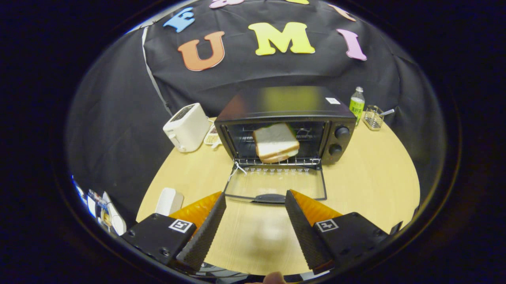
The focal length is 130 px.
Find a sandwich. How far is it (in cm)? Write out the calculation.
Position in the image: (276, 142)
Opposite edges: (255, 148), (295, 138)
Size in the image = √((295 - 255)² + (148 - 138)²) = 41 px
Actual size ≈ 11.1 cm
Depth = focal length × actual size / size in the image = 130 × 11.1 / 41 = 35.2 cm
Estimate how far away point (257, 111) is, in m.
0.29
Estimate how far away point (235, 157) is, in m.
0.39
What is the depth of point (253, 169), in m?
0.40
